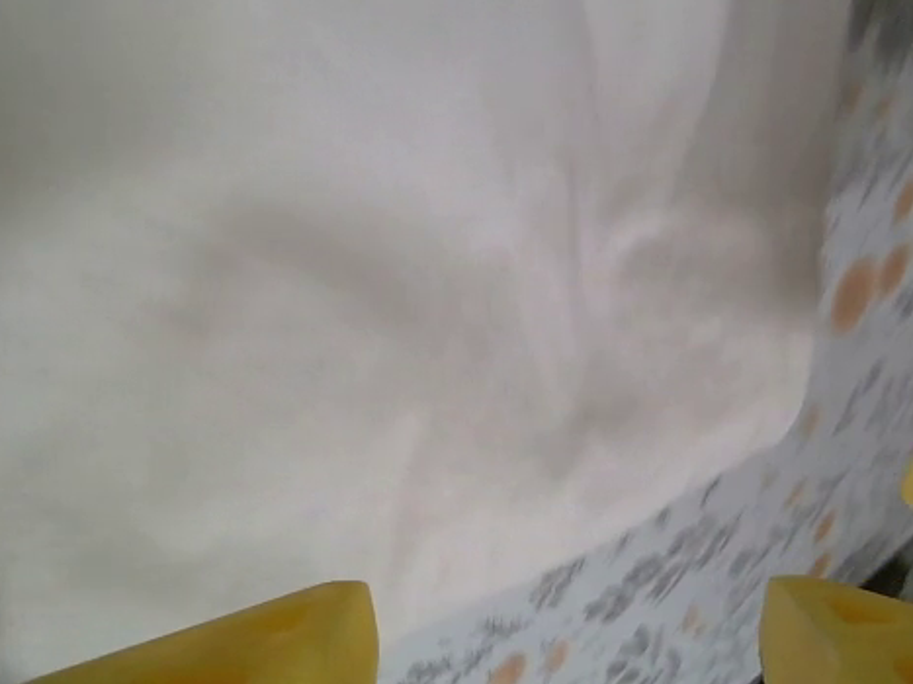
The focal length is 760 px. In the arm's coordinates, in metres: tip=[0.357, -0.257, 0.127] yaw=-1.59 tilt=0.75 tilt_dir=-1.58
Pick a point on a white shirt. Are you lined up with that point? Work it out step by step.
White shirt: at (356, 255)
Where the gripper would land if lowered straight down: (231, 342)
Error right in the picture ≈ 0.032 m
Error up in the picture ≈ 0.013 m
Picture right, in the arm's axes = (cos(yaw), sin(yaw)) = (cos(-1.59), sin(-1.59)) = (-0.019, -1.000)
Picture up, in the arm's axes = (-sin(yaw), cos(yaw)) = (1.000, -0.019)
Move = error right × picture right + error up × picture up = 0.032 × (-0.019, -1.000) + 0.013 × (1.000, -0.019) = (0.012, -0.032) m
New position = tip + move = (0.357, -0.257) + (0.012, -0.032) = (0.369, -0.289) m
Length of the move = √(0.012² + (-0.032)²) = 0.034 m
Lined up (within 0.02 m)? 0.034 ≥ 0.02, so no
